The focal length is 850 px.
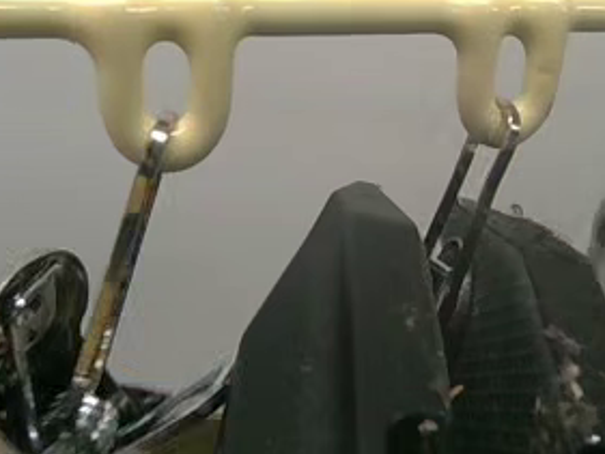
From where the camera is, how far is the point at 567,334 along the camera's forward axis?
7.2 cm

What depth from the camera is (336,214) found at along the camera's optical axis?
0.296 feet

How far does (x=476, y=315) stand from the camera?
0.276 ft

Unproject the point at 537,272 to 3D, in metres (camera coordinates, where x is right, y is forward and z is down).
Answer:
(0.022, 0.079, 0.004)

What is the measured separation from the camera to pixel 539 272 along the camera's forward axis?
0.079 meters

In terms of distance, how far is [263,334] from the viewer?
0.077 meters

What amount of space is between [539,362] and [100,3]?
6.7cm

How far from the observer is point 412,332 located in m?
0.071

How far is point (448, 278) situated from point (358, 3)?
0.040 metres

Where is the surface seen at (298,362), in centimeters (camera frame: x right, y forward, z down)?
(0.0, 6.9, 1.1)

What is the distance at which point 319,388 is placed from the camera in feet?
0.218

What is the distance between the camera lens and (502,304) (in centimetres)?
8.0

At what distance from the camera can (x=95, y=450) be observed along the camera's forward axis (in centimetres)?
10.3

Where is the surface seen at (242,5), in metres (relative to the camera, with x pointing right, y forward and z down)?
(-0.008, 0.107, -0.028)

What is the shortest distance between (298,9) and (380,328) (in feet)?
0.181

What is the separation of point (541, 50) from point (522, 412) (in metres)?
0.065
